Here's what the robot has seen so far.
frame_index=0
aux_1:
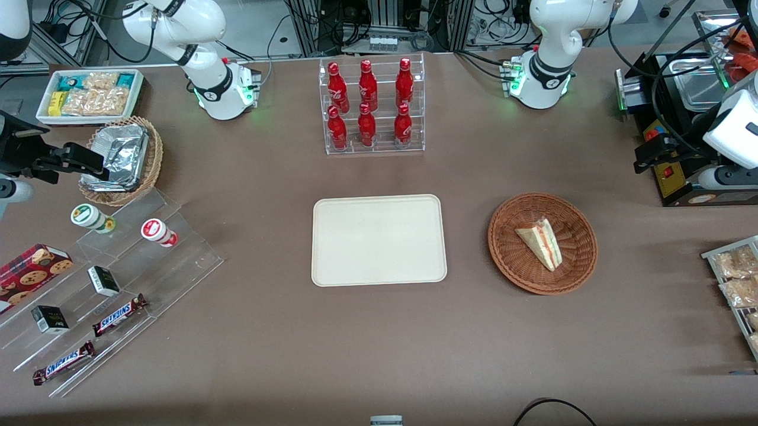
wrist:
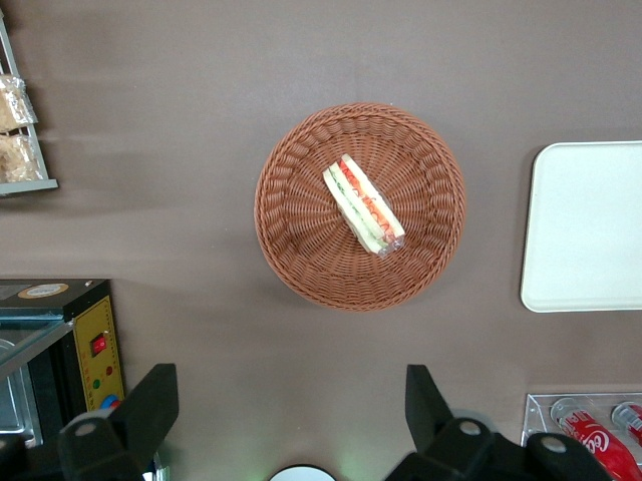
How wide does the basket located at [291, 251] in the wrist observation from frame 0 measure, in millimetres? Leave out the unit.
288
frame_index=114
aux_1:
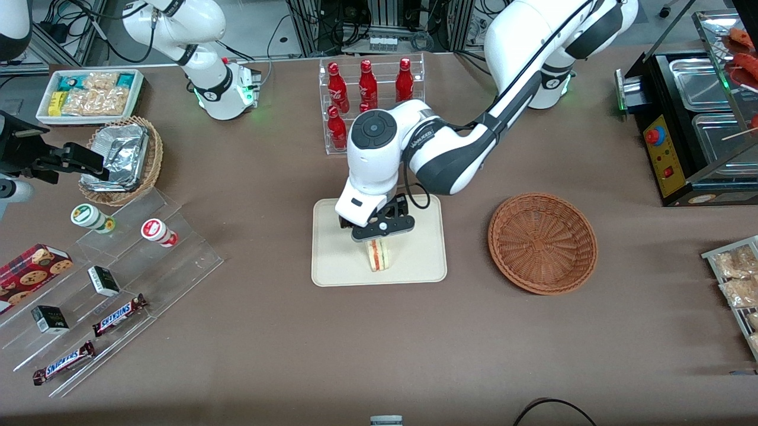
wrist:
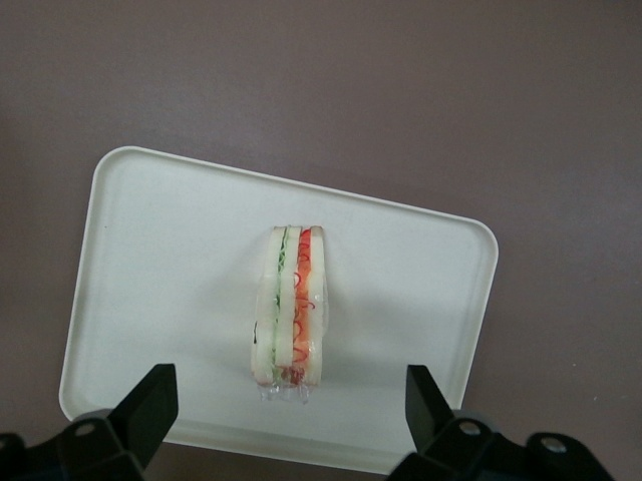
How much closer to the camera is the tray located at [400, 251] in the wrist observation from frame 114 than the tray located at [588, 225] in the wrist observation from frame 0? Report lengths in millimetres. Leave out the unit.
222
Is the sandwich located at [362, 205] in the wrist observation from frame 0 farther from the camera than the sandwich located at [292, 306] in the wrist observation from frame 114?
yes
